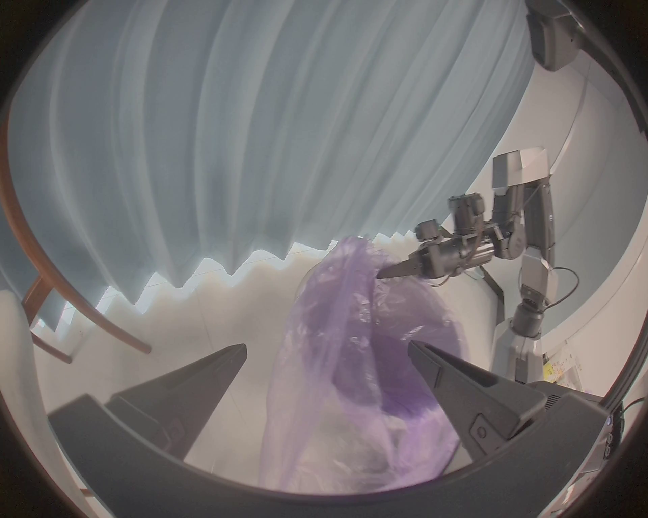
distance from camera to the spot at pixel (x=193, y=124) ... 256 mm.
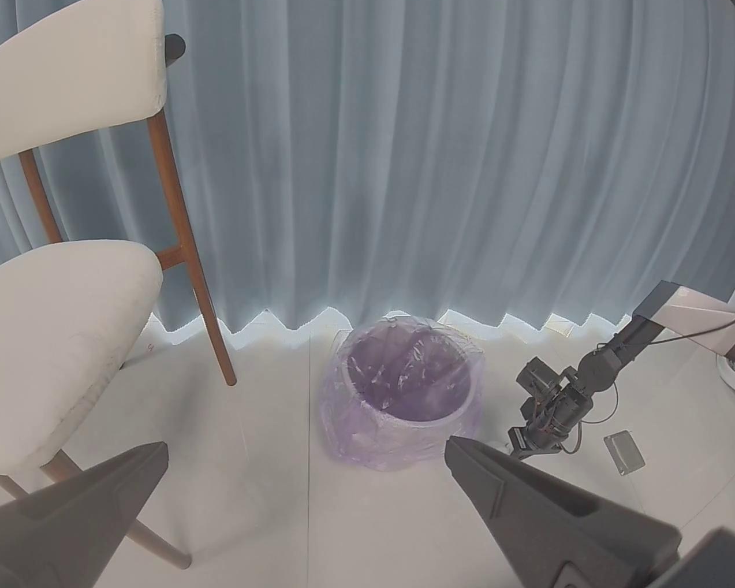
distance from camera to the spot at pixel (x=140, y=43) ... 172 mm.
